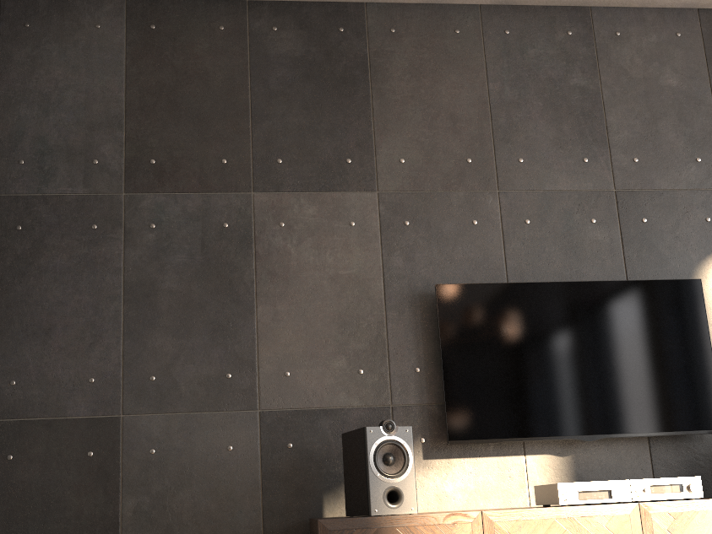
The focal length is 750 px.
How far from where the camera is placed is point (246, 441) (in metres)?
3.14

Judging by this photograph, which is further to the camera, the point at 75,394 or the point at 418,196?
the point at 418,196

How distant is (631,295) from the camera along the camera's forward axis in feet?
11.4

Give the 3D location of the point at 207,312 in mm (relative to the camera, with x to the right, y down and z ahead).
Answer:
(-661, 202, 3301)

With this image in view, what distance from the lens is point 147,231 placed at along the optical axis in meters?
3.39

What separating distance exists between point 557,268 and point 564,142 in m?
0.66

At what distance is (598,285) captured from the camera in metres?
3.47

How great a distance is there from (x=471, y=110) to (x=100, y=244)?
188 centimetres

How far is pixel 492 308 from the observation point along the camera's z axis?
3378mm

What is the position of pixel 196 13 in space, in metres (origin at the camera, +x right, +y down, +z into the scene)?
(-0.78, -1.23, 3.77)

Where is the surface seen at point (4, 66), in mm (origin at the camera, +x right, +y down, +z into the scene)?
(-1638, -931, 3564)

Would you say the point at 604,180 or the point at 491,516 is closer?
the point at 491,516

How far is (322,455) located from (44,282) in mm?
1438

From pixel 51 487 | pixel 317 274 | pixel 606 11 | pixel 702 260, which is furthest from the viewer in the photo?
pixel 606 11

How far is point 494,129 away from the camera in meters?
3.76

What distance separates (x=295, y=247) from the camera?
11.3 feet

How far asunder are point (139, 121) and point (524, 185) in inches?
72.6

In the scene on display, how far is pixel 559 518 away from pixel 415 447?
2.43ft

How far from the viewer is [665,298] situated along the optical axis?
3.49m

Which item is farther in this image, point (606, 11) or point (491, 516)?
point (606, 11)

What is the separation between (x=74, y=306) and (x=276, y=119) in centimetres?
128

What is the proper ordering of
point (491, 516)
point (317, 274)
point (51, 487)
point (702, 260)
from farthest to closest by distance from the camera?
point (702, 260)
point (317, 274)
point (51, 487)
point (491, 516)

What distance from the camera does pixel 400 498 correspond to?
2682 mm
